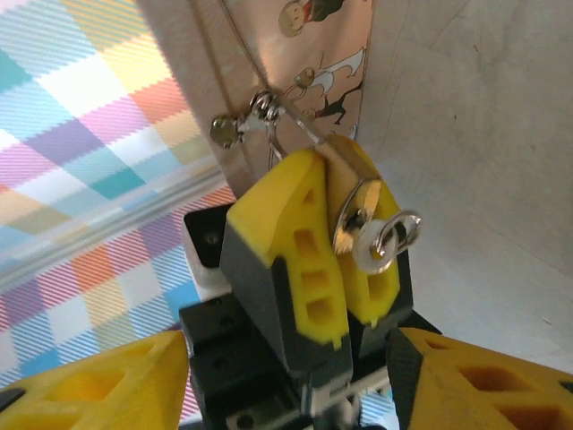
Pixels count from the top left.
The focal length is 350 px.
camera to the padlock at (347, 166) distance pls
(in meters)
=> Around 0.10 m
What is the distance between the camera and the point at (102, 306) in meters?
=> Around 0.80 m
If I drew a straight line from the padlock at (347, 166) to the key at (368, 241), how long would it be in meters?
=> Around 0.02 m
hey which is further back, the point at (368, 220) or the point at (124, 184)
=> The point at (124, 184)
